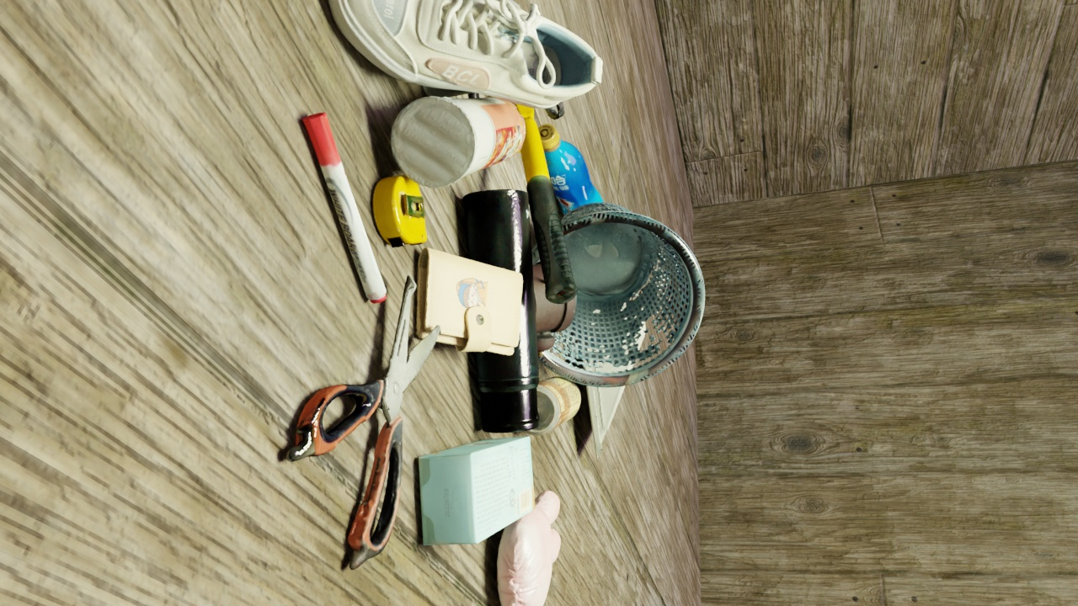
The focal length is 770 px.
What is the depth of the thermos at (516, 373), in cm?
80.5
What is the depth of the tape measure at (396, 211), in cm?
63.4
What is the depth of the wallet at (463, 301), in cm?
70.9
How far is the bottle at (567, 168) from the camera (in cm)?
111.5
